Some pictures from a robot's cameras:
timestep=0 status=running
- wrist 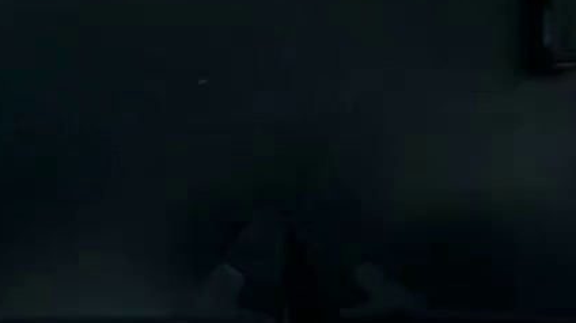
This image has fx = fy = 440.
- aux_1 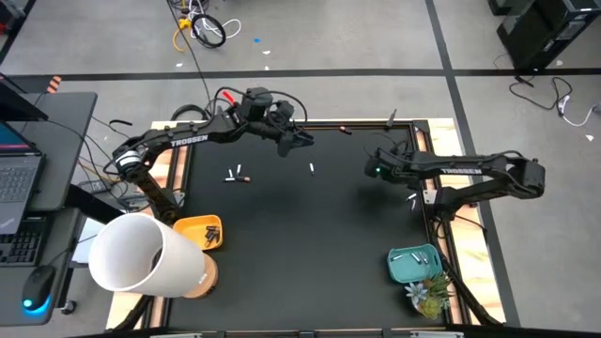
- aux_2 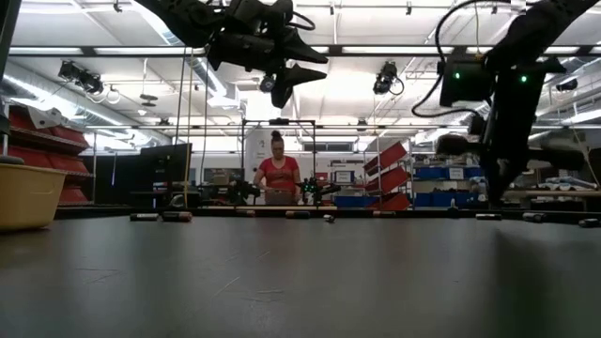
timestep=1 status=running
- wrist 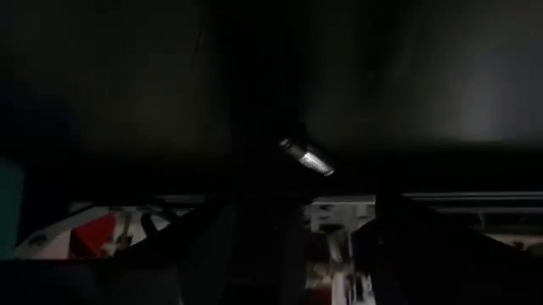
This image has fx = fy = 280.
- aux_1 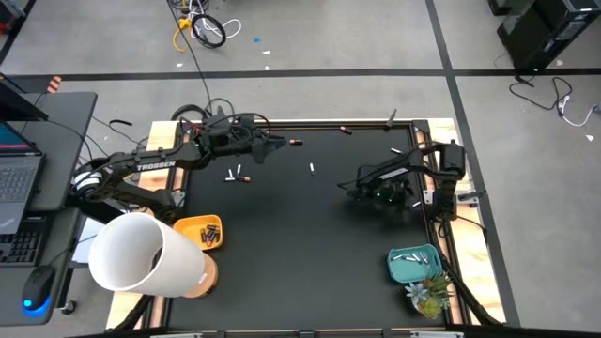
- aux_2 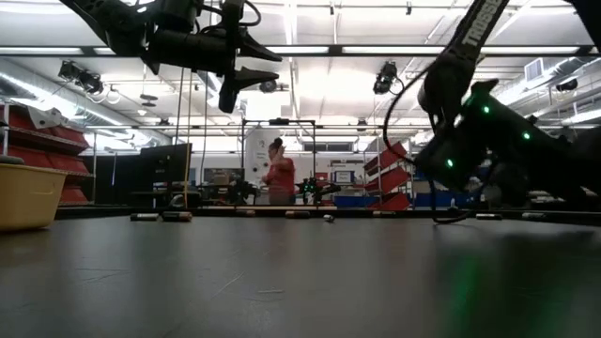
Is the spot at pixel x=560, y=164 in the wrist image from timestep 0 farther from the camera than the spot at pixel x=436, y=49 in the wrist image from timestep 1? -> yep
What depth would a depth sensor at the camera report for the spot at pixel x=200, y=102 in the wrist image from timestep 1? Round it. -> 4 inches
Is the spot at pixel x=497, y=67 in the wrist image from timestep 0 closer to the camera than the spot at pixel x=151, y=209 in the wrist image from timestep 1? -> yep
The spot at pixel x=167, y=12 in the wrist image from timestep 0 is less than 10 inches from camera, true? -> yep
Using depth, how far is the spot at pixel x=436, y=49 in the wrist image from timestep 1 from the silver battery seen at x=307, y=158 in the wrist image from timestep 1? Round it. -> 3 inches
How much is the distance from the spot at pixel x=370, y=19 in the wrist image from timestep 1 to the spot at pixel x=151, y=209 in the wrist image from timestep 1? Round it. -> 7 inches
